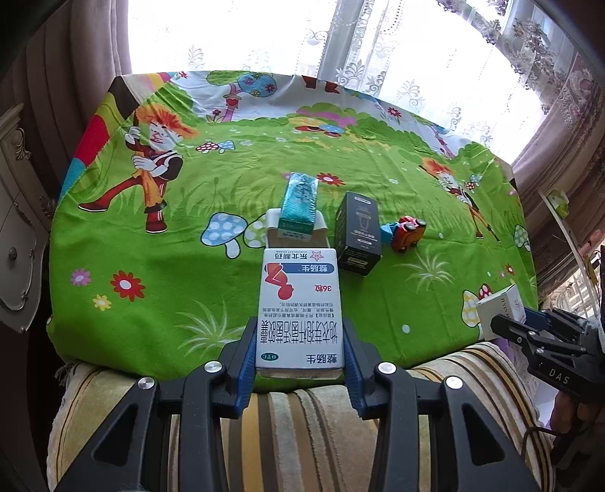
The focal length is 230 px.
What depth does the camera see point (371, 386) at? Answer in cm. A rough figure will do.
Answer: ~7 cm.
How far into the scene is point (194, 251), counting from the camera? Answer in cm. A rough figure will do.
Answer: ~22 cm.
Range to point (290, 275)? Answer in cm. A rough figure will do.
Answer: ~12 cm.
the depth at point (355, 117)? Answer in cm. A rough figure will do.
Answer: ~49 cm.
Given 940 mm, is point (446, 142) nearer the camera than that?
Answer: Yes.
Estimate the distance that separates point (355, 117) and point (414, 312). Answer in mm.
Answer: ~486 mm.
